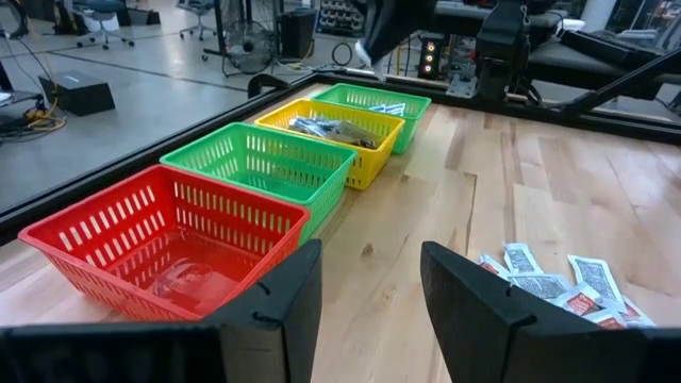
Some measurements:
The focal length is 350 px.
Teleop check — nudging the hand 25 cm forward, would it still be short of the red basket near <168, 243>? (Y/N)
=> N
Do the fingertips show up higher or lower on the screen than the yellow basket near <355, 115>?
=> In the photo, the fingertips appear lower than the yellow basket near <355, 115>.
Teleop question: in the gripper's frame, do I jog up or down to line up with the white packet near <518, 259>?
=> Move down.
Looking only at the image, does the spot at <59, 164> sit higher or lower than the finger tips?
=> In the image, the spot at <59, 164> appears higher than the finger tips.
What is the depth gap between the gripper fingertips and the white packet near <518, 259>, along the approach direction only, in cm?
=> Roughly 19.0 cm.
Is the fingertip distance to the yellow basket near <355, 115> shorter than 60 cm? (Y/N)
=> Y
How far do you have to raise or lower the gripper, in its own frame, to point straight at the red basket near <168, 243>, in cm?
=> Move the gripper 9.2 cm down.
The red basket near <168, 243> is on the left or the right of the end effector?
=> I'm going with left.
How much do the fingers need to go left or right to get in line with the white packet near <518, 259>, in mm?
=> My estimate is 156 mm to the right.
